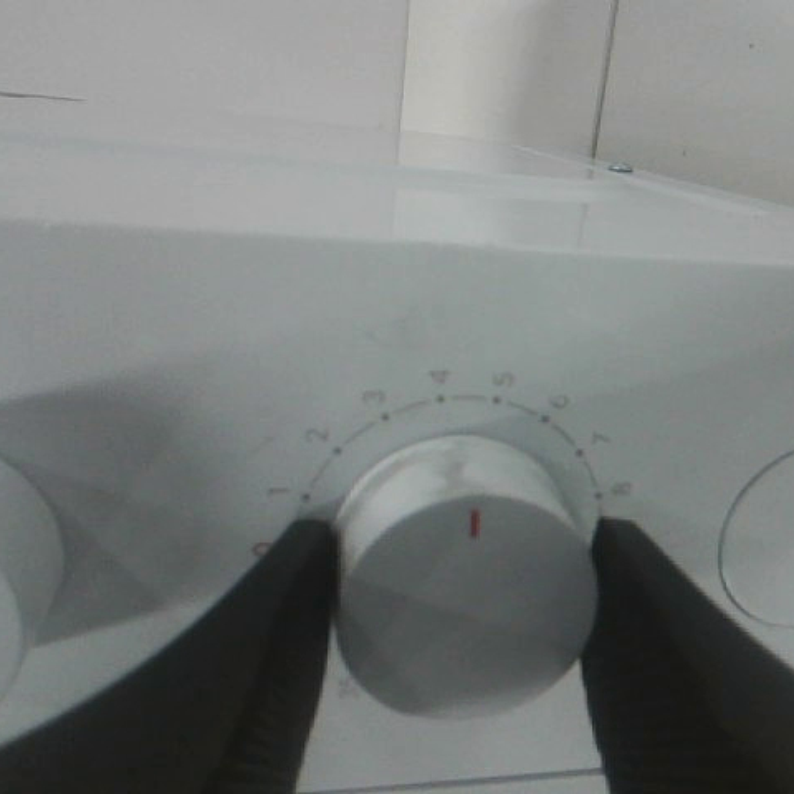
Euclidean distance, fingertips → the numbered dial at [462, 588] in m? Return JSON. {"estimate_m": 0.012}
